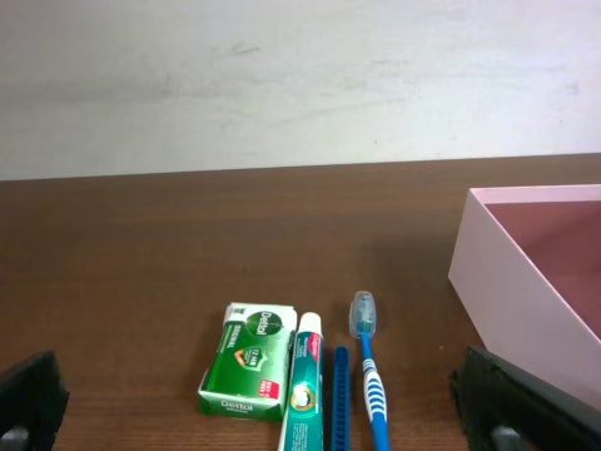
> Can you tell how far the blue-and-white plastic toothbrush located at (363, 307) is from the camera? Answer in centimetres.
about 32.5 centimetres
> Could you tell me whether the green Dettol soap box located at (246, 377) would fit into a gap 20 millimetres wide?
no
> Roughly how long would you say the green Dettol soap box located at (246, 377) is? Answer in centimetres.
about 8.3 centimetres
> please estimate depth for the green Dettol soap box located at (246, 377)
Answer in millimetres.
about 267 millimetres
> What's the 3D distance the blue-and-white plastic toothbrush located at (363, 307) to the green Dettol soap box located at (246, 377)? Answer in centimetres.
about 11.4 centimetres
